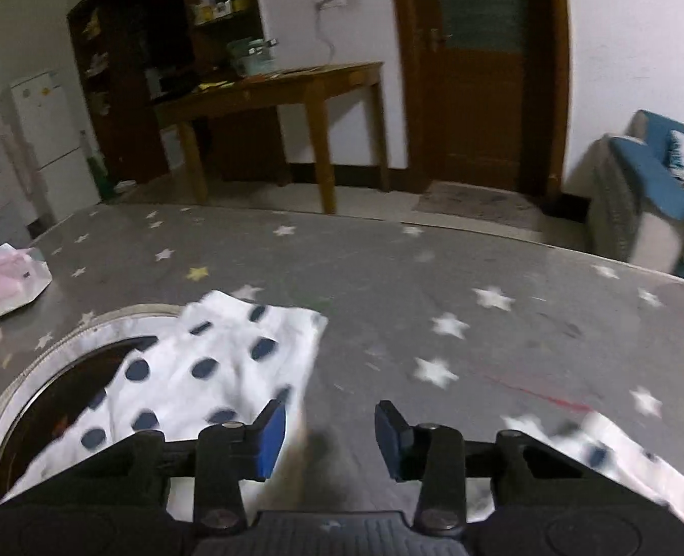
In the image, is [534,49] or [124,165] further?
[124,165]

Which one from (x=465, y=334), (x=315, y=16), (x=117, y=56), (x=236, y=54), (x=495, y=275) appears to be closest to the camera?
(x=465, y=334)

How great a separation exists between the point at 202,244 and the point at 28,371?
24.8 centimetres

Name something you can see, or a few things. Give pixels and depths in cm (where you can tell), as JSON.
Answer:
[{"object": "blue sofa", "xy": [659, 180]}, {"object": "wooden side table", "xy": [279, 88], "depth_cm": 125.8}]

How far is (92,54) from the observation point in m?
2.35

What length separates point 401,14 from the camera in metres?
1.52

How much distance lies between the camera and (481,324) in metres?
0.27

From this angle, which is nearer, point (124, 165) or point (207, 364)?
point (207, 364)

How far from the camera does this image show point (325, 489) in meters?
0.18

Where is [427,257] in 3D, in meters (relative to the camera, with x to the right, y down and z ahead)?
(0.079, -0.019, 0.343)

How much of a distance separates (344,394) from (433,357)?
0.07 metres

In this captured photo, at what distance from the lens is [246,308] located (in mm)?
297

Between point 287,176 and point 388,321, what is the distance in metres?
2.19

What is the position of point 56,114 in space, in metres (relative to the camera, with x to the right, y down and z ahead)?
(-2.314, -1.440, 2.224)

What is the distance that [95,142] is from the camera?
2.76 metres

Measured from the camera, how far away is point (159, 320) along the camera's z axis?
0.31 m

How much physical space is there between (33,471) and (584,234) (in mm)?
2001

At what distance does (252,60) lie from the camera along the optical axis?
161.4cm
